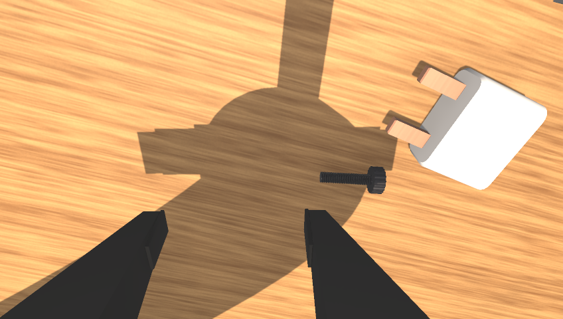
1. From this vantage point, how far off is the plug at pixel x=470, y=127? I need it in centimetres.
13.0 centimetres
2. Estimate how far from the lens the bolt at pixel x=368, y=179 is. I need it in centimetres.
15.5 centimetres
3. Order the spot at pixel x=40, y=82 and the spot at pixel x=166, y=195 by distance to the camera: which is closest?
the spot at pixel x=40, y=82
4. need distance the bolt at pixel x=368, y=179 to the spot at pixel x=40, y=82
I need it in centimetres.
13.7 centimetres
